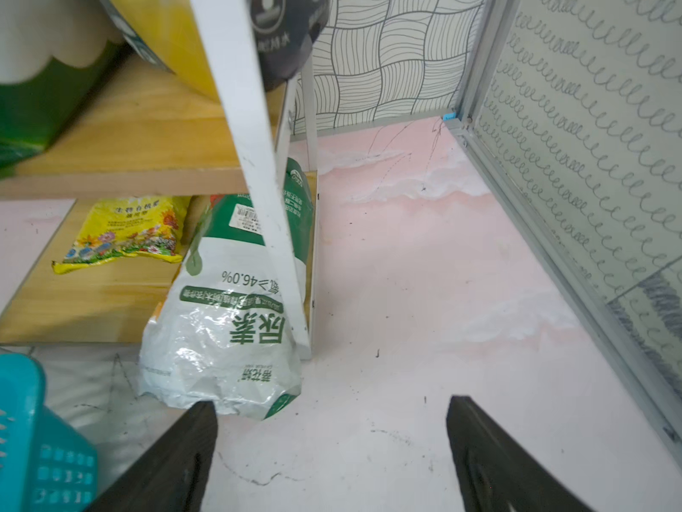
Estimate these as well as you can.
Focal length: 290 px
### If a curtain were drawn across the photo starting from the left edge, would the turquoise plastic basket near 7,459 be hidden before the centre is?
Yes

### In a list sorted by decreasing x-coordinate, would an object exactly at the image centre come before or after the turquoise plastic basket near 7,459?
Before

